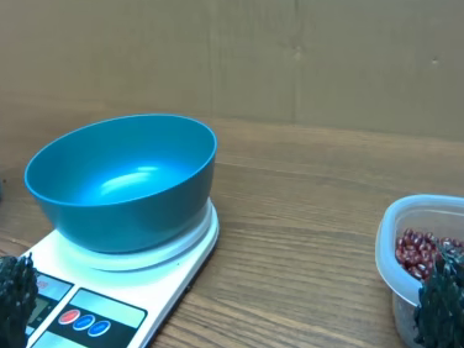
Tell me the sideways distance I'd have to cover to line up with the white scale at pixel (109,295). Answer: left: 0.098 m
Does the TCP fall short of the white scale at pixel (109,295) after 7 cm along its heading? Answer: yes
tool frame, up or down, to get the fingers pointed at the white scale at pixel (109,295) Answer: down
